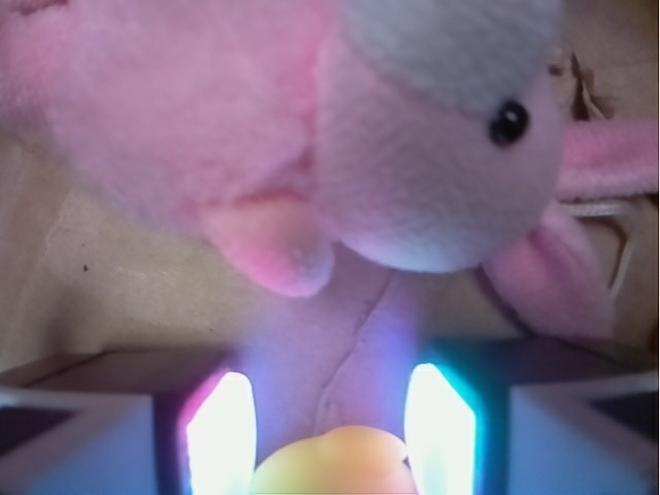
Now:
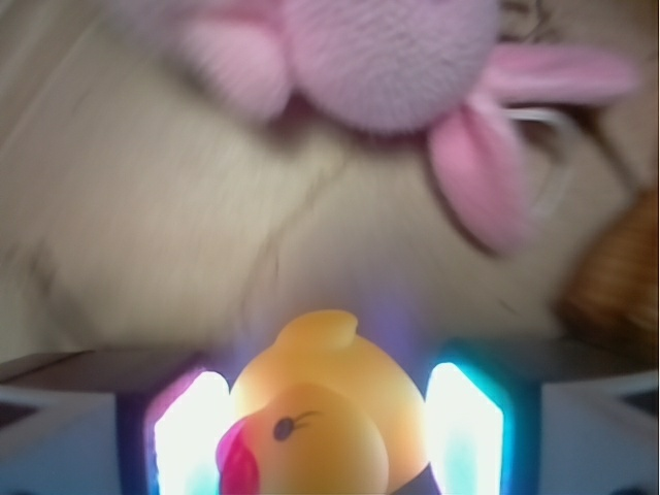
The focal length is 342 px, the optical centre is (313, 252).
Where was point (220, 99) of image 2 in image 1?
moved
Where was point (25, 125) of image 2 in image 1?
out of view
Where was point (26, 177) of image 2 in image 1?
out of view
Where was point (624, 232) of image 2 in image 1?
out of view
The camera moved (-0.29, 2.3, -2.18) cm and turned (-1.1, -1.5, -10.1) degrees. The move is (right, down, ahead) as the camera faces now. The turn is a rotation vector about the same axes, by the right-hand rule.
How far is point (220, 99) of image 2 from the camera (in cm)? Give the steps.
Match in image 1: it moved, so can't triangulate
Depth ~ 6.8 cm
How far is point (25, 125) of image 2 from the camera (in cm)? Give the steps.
Match in image 1: out of view, so can't triangulate
Depth ~ 6.7 cm
